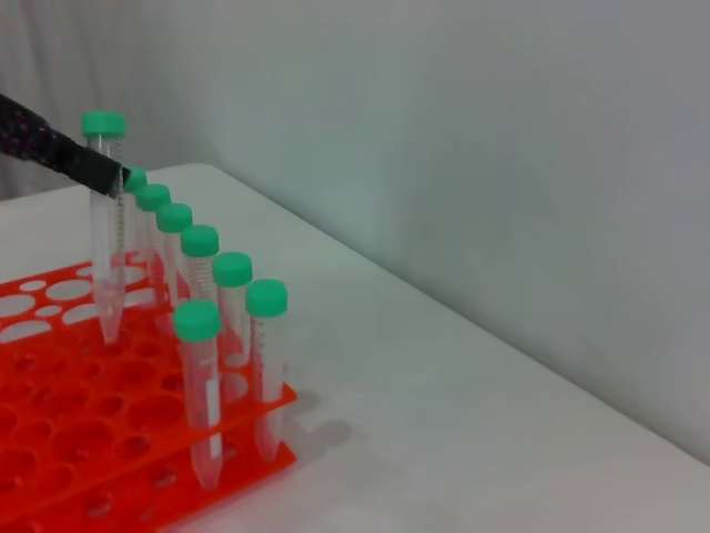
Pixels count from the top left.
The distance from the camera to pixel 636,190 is 41.8 centimetres.
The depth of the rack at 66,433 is 35.2 centimetres.
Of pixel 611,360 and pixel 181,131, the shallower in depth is pixel 611,360.
